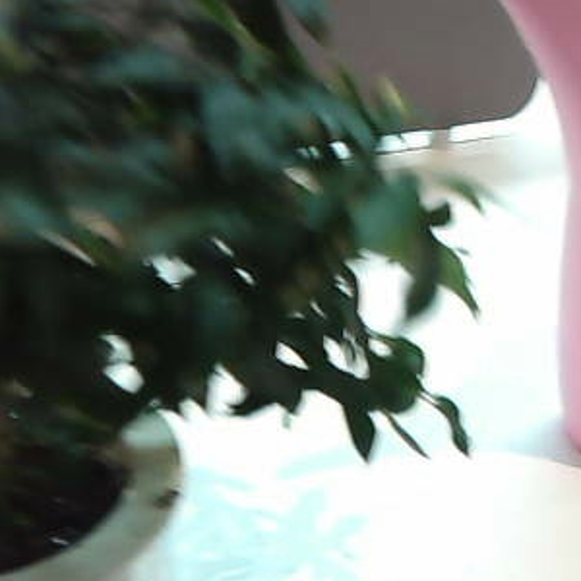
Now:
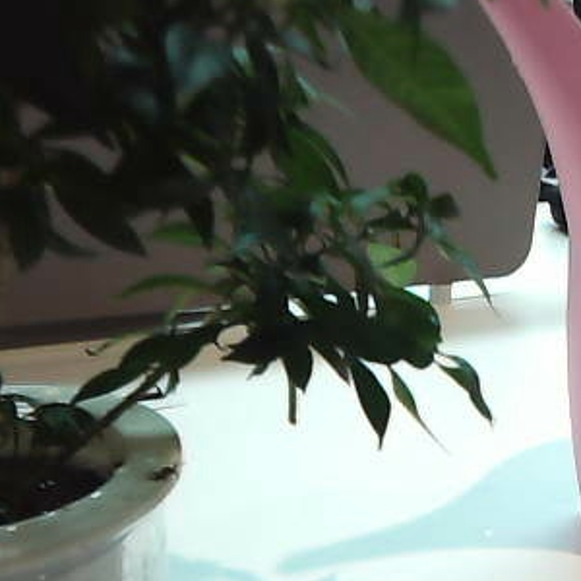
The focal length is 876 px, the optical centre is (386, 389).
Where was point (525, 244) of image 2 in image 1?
[527, 90]
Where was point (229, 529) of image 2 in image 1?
[227, 429]
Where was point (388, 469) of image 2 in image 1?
hidden
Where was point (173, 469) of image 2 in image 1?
[175, 490]
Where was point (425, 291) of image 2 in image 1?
[423, 141]
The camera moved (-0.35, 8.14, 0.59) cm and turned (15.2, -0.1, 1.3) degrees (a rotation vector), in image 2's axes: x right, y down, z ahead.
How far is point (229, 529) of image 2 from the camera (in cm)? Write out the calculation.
Same point in image 1: (227, 429)
Lens distortion: small
With the camera's turn undone = (227, 429) rotated by (-15.2, 0.1, -1.3) degrees = (224, 674)
Disparity in y = 674 − 529 = 145 px
Pixels from centre = 674 − 389 = 285 px
Depth = (focal length × move down − pixels from centre × move ahead) / disparity = (876 × 8.14 − 285 × 0.59) / 145 = (7130.64 − 168.15) / 145 = 6962.49 / 145 = 48.0 cm
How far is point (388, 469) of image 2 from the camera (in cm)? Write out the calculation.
Same point in image 1: hidden, so can't triangulate
Depth by eye ≈ 54.9 cm
